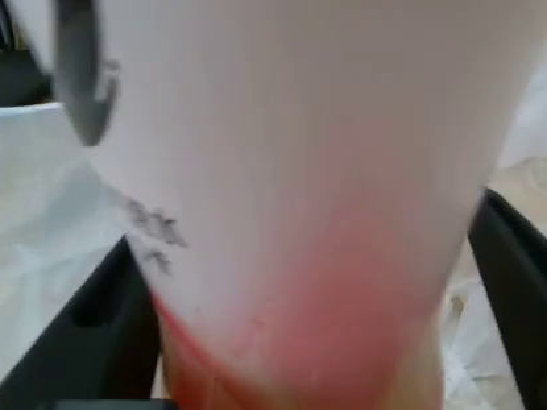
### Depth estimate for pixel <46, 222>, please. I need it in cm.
13.4 centimeters

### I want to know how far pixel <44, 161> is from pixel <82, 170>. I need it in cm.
1.2 centimeters

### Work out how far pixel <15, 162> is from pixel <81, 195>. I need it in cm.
2.1 centimeters

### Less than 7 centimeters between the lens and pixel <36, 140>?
No

